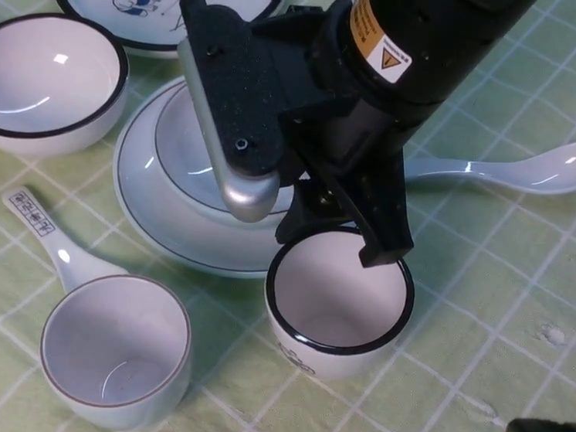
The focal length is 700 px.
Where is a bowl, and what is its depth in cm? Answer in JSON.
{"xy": [40, 70], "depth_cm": 49.0}
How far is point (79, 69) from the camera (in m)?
0.49
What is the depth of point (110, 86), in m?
0.47
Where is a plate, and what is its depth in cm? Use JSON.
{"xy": [154, 39], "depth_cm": 54.3}
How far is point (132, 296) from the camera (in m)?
0.37
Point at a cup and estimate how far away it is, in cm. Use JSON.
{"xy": [339, 304], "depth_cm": 41.7}
